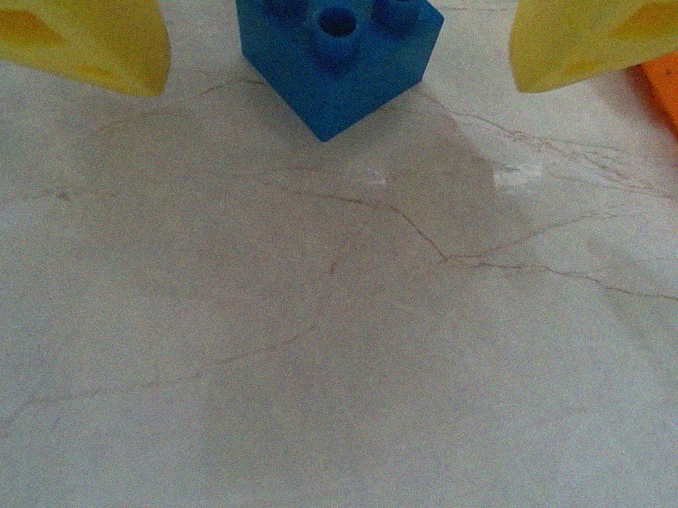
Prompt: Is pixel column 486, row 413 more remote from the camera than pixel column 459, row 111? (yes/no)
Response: No.

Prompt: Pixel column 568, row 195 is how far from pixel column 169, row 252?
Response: 8.8 centimetres.

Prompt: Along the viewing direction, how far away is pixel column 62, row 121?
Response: 9.7 centimetres.

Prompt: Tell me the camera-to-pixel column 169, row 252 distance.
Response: 9.0 centimetres.

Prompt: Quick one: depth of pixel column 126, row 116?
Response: 9.9 centimetres.

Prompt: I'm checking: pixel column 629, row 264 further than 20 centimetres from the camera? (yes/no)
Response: No.

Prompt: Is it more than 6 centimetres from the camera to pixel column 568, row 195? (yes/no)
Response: Yes.

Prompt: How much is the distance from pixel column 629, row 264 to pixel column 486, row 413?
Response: 4.8 centimetres.

